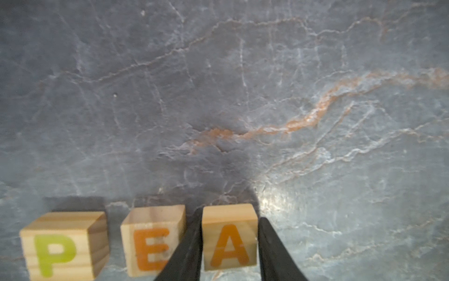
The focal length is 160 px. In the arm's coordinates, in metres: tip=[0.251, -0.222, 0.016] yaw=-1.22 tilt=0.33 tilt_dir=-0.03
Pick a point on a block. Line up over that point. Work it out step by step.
Block: at (64, 239)
Where the gripper would land: (225, 227)
Gap right in the image ≈ -0.081 m
Gap up in the image ≈ 0.007 m, ignoring height (the point only appears below the landing spot because of the viewpoint)
Image right, in the arm's axes = (cos(yaw), sin(yaw)) = (cos(-1.22), sin(-1.22)) = (0.344, -0.939)
Image up, in the arm's axes = (-sin(yaw), cos(yaw)) = (0.939, 0.344)
Move = gap right × image right + gap up × image up = -0.081 × (0.344, -0.939) + 0.007 × (0.939, 0.344) = (-0.021, 0.078) m
New position = tip + move = (0.251, -0.222) + (-0.021, 0.078) = (0.230, -0.144) m
Length of the move = √((-0.021)² + 0.078²) = 0.081 m
Lined up before the move (within 0.02 m)? 0.081 ≥ 0.02, so no
